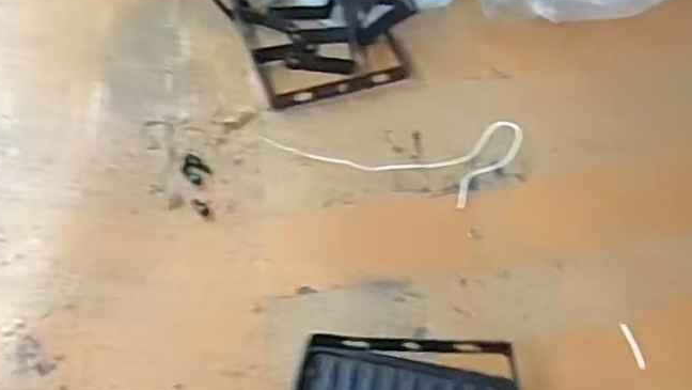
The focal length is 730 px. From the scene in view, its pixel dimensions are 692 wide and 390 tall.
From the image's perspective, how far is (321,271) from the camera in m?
0.425

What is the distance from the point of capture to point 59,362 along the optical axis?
392 millimetres

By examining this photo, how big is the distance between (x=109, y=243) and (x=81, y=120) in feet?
0.358

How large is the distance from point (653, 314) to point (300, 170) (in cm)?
23.1

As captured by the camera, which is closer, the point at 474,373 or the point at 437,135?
the point at 474,373

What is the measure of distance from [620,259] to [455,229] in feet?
0.329

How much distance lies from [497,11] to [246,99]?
217 millimetres

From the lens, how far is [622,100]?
1.643 ft

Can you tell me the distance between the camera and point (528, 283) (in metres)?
0.418

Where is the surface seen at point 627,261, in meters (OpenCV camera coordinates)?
(0.168, 0.039, 0.423)

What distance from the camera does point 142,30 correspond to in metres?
0.565

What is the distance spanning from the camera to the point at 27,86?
1.733 feet

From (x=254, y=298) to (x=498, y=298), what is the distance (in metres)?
0.139

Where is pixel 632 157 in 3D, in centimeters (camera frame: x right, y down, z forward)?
(19.0, -2.5, 47.1)

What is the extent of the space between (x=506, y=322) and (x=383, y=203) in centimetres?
10.8

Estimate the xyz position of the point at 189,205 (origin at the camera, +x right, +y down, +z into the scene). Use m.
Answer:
(-0.096, 0.007, 0.458)

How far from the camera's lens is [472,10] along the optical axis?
583 millimetres

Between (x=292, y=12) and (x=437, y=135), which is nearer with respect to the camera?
(x=437, y=135)

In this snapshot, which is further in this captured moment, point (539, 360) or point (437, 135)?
point (437, 135)

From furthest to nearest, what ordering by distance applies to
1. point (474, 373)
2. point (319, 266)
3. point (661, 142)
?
point (661, 142)
point (319, 266)
point (474, 373)

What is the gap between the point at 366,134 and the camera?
49.4cm

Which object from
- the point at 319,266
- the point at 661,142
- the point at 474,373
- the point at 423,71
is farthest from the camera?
the point at 423,71

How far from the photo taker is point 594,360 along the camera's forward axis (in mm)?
382
